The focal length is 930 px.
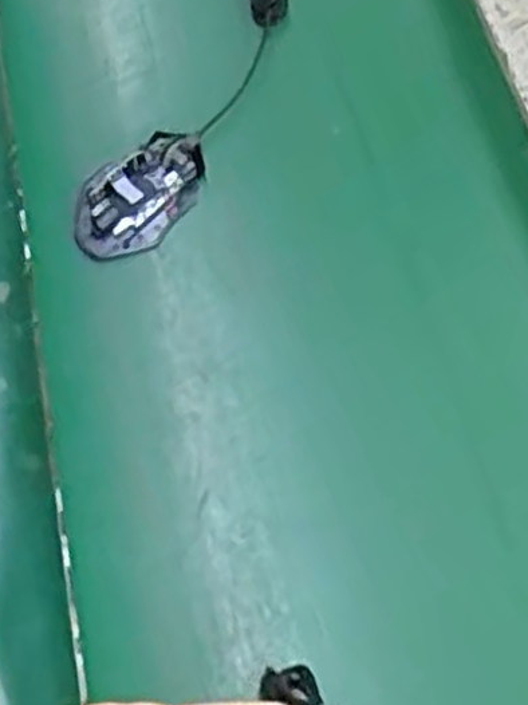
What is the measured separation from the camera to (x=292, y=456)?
2.010ft

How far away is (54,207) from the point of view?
2.227 ft

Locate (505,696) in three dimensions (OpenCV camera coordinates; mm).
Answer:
(133, 191, 557)

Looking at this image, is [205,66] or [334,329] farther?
[205,66]

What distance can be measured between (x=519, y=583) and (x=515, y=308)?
0.17 metres

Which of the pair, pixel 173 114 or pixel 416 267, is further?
pixel 173 114

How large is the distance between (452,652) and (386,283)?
0.23m

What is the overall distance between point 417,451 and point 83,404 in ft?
0.73

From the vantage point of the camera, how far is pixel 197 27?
2.445ft

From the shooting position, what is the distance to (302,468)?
610mm

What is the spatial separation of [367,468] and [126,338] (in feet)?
0.61

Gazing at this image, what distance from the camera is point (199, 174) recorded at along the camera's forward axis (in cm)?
69.0

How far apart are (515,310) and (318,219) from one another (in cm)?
15.0

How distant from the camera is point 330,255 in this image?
2.160ft

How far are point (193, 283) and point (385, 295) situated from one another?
0.444 feet

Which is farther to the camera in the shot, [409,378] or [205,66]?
[205,66]

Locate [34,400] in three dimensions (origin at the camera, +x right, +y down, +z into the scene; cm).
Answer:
(-15.8, 3.3, 62.8)

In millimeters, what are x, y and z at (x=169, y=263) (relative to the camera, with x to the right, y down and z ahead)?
(-69, -65, 671)

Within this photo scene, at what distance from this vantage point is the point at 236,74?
0.72m

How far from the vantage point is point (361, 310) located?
0.64 meters

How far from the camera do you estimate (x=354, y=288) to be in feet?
2.11
